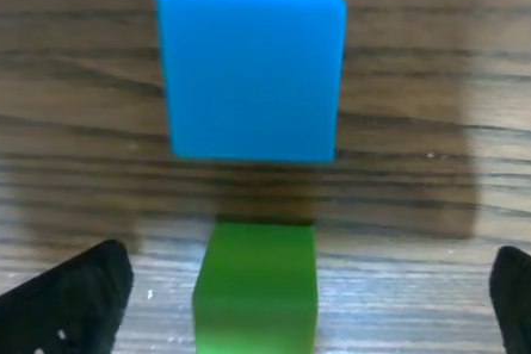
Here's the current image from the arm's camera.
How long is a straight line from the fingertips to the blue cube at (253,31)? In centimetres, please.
Something like 6.4 cm.
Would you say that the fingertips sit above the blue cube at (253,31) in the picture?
No.
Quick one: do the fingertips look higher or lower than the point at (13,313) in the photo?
The fingertips are higher in the photo.
